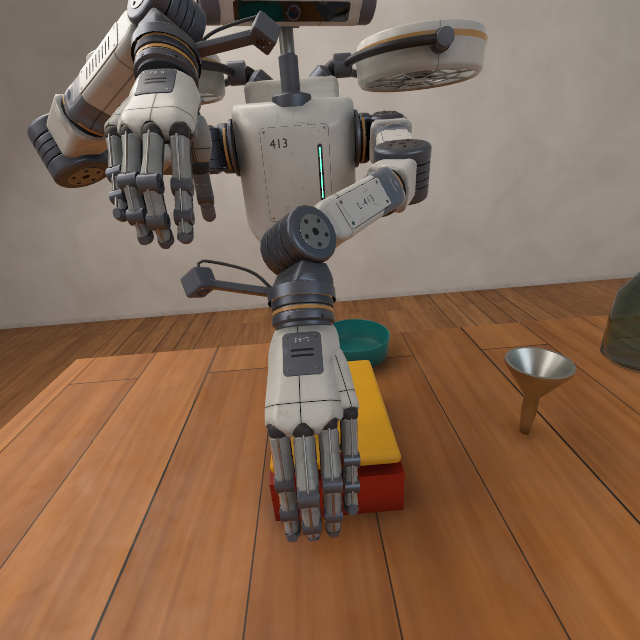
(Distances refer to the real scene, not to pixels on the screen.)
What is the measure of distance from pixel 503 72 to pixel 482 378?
2736 mm

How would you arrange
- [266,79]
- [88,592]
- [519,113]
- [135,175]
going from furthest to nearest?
[519,113] → [266,79] → [88,592] → [135,175]

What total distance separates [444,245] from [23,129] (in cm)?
312.4

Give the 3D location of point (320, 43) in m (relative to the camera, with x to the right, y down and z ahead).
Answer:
(0.003, -1.780, 2.349)

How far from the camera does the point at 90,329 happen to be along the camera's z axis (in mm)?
2929

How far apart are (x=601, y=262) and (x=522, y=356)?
3.37 meters

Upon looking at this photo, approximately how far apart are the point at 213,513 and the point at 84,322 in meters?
3.25

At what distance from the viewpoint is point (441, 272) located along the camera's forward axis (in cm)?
303.1

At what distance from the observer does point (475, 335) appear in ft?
2.44

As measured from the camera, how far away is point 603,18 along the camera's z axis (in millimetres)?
2362

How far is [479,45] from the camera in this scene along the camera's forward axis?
75.5 centimetres

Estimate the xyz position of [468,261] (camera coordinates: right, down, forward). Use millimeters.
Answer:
(1222, -481, 3002)

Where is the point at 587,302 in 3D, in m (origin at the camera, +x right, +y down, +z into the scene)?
(2.006, -0.131, 2.736)

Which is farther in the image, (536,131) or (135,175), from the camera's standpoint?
(536,131)

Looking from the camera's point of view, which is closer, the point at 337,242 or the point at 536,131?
the point at 337,242

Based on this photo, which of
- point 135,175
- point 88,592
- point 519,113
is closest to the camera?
point 135,175

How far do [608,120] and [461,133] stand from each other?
1.06 m

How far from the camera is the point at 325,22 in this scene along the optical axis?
0.65m

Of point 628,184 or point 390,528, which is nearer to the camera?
point 390,528

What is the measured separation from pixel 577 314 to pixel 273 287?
9.525ft

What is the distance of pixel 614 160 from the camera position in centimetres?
272.7

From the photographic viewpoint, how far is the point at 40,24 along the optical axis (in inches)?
88.41

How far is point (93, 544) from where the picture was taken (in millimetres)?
388
